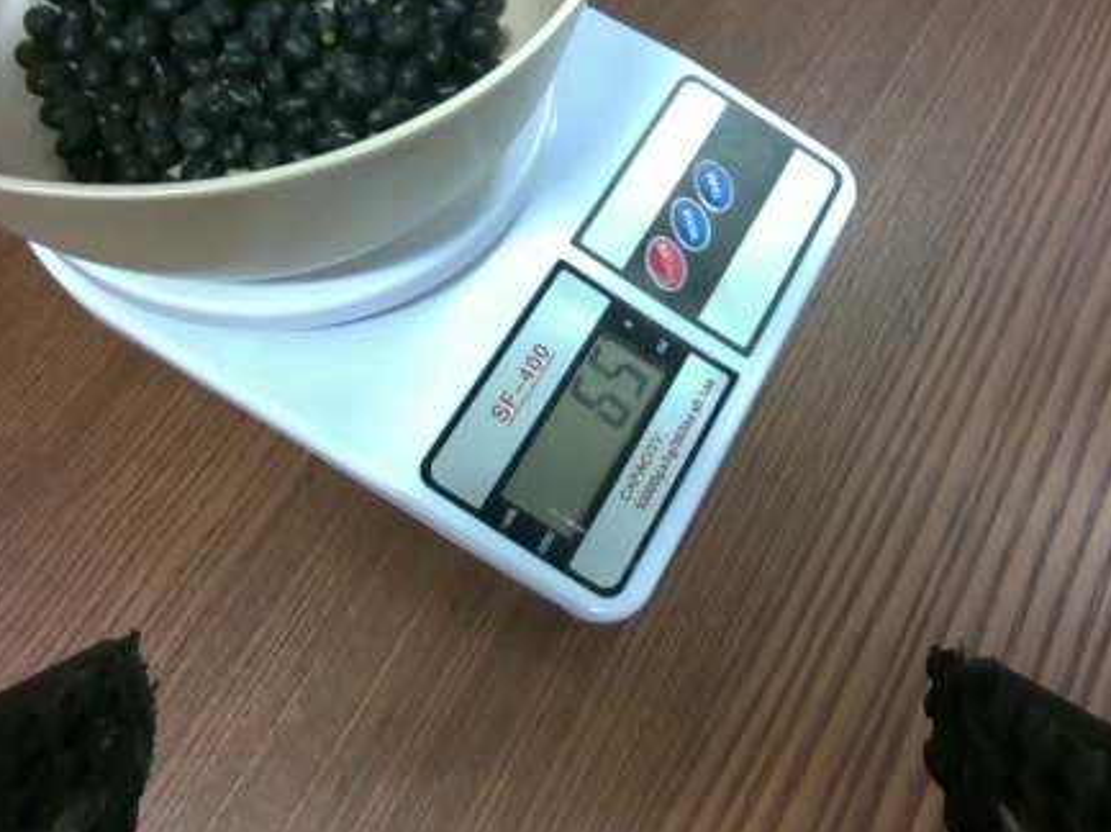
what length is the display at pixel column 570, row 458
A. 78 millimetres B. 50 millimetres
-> B
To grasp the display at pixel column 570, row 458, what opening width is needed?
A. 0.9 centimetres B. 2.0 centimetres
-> B
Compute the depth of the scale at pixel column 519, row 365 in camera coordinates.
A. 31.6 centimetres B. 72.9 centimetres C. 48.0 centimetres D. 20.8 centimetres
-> D
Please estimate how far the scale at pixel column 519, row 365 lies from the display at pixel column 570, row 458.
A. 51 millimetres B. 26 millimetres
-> B
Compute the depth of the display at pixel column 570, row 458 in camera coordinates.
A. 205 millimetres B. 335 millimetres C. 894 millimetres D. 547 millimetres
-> A
